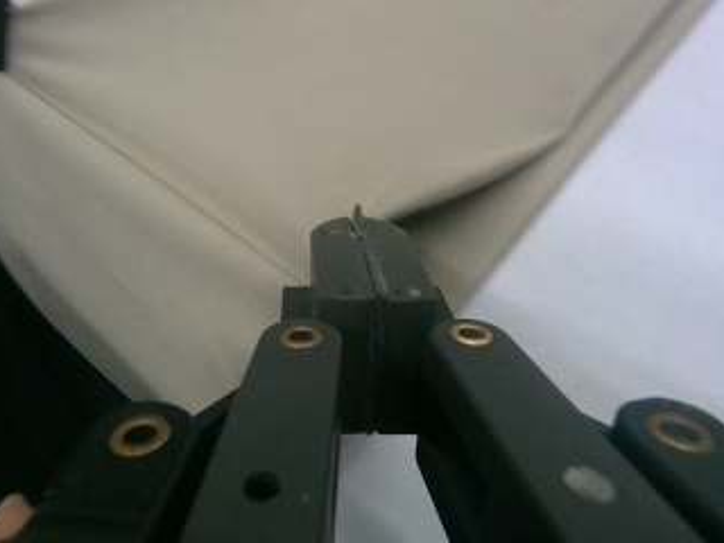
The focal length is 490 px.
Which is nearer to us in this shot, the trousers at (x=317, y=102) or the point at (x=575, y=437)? The point at (x=575, y=437).
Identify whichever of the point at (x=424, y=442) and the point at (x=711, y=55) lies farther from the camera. The point at (x=711, y=55).
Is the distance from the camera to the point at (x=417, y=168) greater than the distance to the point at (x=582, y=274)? Yep.
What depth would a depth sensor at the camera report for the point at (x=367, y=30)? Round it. 8 inches.
